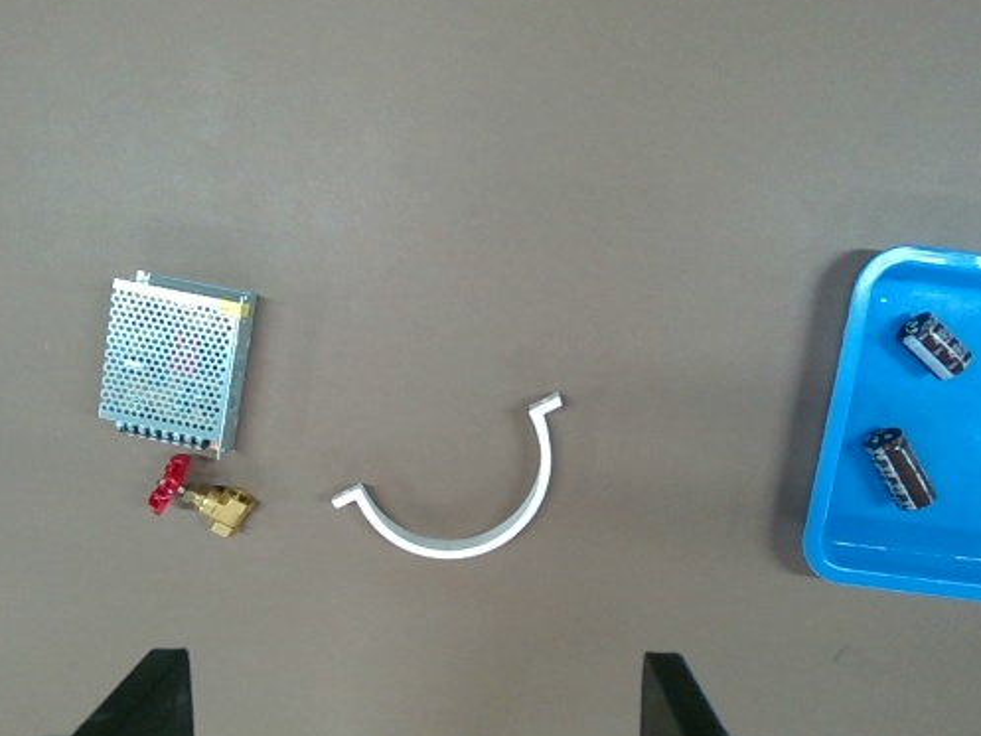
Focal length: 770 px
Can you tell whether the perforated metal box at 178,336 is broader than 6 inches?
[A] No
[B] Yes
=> [A] No
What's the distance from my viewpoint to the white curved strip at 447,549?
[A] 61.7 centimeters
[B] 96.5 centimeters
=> [A] 61.7 centimeters
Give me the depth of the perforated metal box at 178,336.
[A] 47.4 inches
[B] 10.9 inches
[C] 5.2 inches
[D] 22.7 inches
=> [D] 22.7 inches
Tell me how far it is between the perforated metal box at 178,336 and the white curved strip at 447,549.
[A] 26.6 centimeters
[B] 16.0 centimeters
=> [A] 26.6 centimeters
